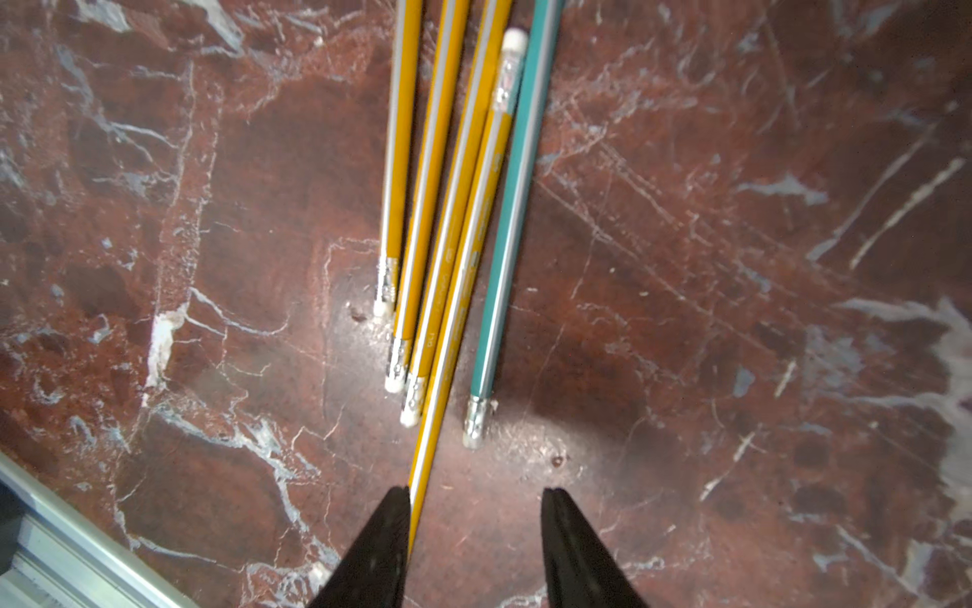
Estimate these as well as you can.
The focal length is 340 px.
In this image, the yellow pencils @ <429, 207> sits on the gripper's left.
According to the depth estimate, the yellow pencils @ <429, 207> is 10.9 centimetres from the camera.
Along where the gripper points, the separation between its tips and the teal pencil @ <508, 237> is 4.1 centimetres.
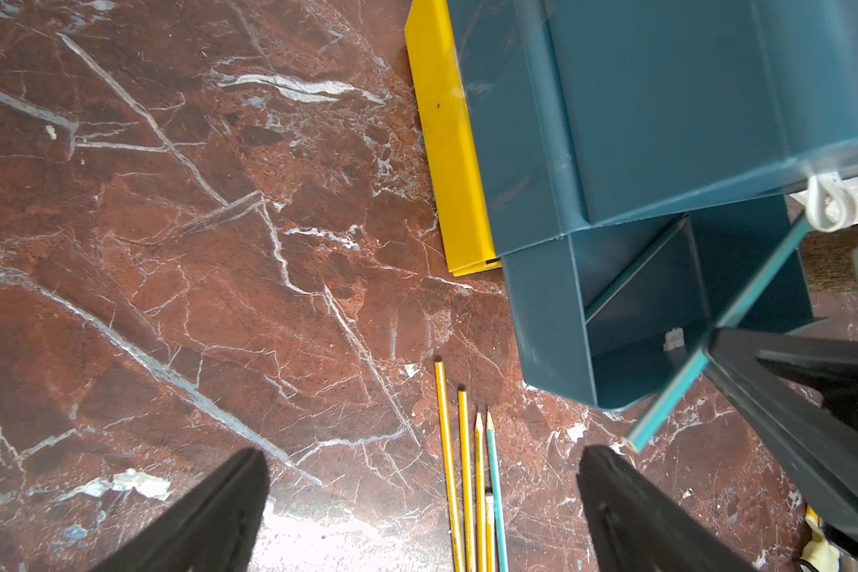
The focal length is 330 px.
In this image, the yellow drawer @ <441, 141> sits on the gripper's right.
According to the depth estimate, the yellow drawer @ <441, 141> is 24.5 centimetres from the camera.
